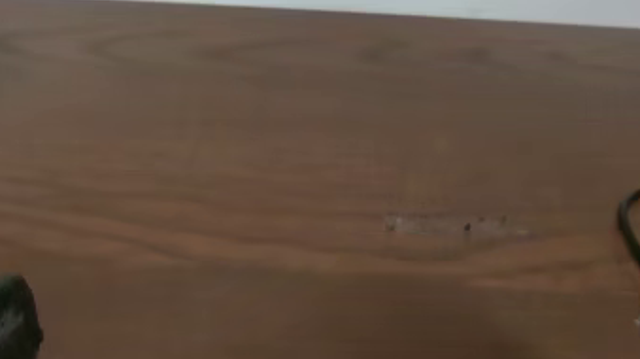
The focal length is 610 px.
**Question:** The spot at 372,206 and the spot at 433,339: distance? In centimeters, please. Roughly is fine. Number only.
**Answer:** 10

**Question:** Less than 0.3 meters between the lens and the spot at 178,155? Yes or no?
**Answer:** no

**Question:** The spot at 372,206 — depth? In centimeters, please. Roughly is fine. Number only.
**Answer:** 37

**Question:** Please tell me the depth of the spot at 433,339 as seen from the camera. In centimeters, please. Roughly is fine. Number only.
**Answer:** 30

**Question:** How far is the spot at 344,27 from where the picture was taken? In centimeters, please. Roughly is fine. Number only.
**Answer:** 57

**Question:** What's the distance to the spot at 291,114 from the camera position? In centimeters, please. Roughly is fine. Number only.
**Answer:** 45

